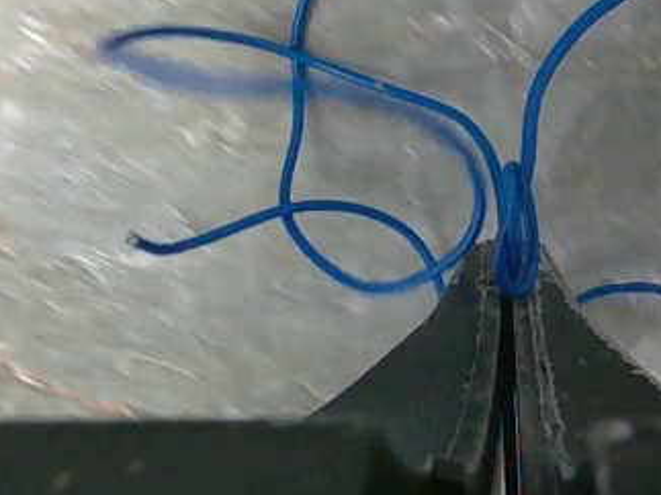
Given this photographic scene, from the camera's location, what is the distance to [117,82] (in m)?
0.164

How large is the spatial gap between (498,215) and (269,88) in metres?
0.048

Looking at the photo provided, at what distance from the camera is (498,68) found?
0.156 m

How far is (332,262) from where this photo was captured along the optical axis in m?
0.174

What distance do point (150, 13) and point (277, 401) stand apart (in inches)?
3.13

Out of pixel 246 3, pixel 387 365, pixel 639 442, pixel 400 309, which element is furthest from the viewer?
pixel 400 309

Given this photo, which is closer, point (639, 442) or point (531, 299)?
point (639, 442)

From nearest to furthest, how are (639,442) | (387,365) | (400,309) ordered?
(639,442) → (387,365) → (400,309)

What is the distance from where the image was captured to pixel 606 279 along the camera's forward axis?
0.558ft

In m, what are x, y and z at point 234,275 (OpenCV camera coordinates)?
(-0.017, 0.005, 0.177)

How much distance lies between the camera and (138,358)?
0.186 metres

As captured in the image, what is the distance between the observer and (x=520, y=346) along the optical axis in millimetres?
98

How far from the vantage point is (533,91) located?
15.7 cm

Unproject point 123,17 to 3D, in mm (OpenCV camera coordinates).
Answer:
(-35, -40, 159)

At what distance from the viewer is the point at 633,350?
17.6cm

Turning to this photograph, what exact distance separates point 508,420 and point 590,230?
0.088 metres

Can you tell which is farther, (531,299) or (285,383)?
(285,383)

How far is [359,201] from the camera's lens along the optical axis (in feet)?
0.553

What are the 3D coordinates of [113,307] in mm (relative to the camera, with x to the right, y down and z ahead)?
(-40, 11, 182)

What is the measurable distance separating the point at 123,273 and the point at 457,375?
0.102 m

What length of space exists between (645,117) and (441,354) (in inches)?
3.31

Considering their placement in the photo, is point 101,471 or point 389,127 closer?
point 101,471

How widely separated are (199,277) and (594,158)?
3.08 inches
